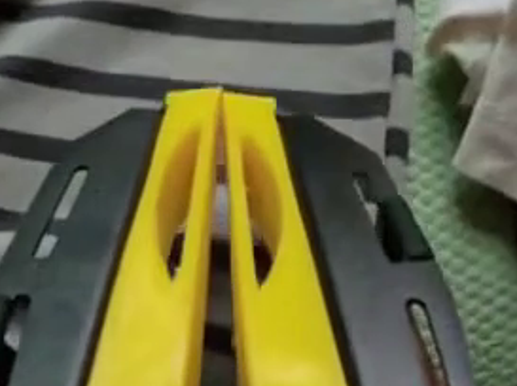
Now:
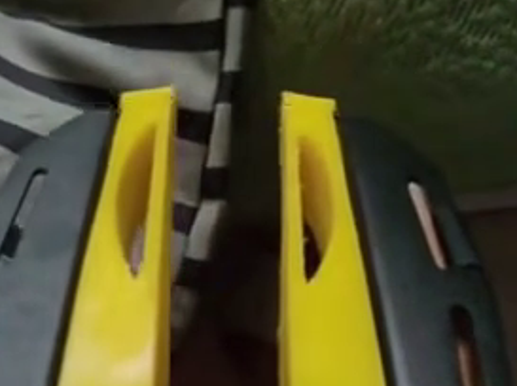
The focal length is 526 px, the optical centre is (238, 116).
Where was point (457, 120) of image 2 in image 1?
out of view
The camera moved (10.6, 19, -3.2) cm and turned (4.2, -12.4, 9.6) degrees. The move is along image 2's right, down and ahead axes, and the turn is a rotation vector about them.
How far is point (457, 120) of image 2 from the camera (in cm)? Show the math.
Same point in image 1: out of view, so can't triangulate
Depth: about 22.3 cm
